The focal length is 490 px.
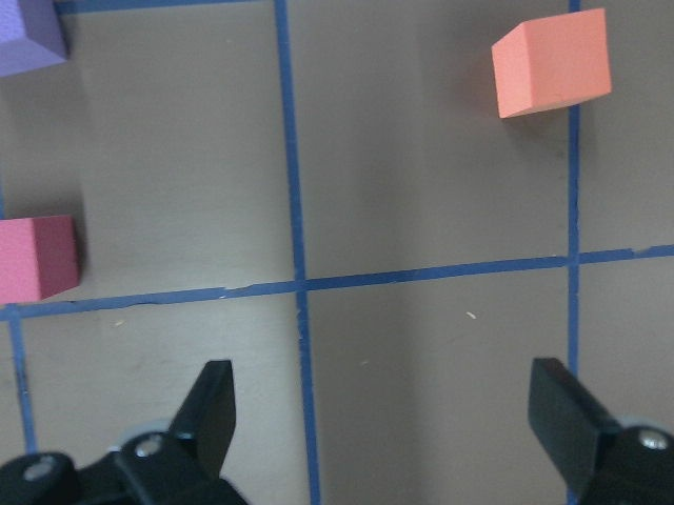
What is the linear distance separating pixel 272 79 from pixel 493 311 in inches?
10.73

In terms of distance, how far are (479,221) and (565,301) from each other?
0.11 metres

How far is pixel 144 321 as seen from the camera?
41.6 cm

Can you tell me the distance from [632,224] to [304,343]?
30.6 cm

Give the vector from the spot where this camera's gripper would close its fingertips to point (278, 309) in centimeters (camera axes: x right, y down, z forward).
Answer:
(-6.9, 1.2, 26.3)

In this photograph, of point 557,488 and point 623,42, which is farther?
point 557,488

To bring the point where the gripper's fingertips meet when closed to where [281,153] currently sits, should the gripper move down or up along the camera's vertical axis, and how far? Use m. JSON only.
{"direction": "up", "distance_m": 0.119}

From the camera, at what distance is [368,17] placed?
1.300 feet

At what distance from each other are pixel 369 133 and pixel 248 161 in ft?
0.34

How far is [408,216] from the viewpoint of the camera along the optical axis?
41.9 centimetres

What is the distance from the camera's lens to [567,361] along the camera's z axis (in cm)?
44.5

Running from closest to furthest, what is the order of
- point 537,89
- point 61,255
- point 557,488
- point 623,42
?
point 537,89 < point 61,255 < point 623,42 < point 557,488

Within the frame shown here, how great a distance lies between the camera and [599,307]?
440mm

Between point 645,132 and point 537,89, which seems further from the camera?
point 645,132

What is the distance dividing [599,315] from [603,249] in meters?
0.06

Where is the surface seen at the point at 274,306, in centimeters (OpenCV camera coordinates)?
(-6.1, 4.8, 42.2)

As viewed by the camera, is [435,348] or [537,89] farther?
[435,348]

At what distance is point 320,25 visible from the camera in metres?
0.40

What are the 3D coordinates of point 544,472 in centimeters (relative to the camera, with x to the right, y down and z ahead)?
(18.6, 20.7, 45.8)

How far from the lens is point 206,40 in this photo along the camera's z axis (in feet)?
1.28

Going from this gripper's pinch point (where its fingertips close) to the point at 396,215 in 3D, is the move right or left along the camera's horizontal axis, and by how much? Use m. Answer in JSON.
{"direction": "right", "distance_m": 0.032}

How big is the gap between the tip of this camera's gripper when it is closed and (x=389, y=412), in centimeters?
30.2

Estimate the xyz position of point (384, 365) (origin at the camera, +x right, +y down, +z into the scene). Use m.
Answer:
(0.035, 0.101, 0.435)

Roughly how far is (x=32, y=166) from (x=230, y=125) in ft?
0.53

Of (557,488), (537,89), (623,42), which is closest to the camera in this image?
(537,89)

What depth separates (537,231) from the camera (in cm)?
42.8

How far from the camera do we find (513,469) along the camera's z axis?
0.46 meters
